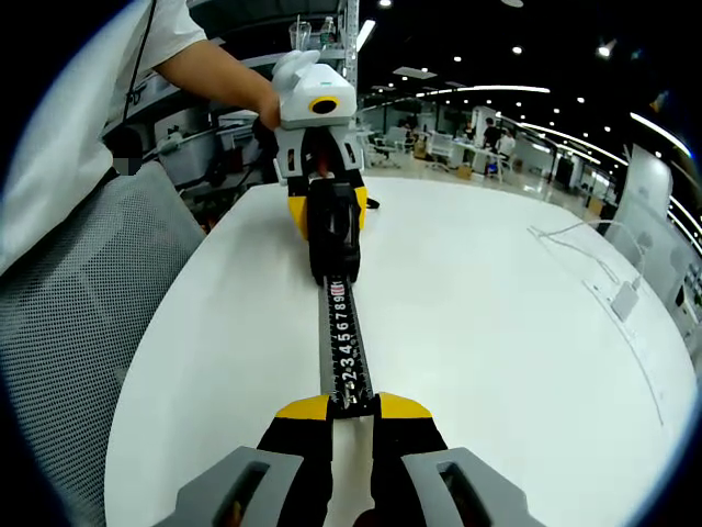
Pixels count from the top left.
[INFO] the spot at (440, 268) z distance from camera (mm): 239
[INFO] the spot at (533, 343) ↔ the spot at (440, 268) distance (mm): 127
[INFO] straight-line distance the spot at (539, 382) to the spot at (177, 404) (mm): 264
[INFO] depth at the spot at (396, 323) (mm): 180
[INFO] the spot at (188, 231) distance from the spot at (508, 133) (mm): 5742
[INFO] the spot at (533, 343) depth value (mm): 151
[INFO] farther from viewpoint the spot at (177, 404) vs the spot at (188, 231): spot at (188, 231)
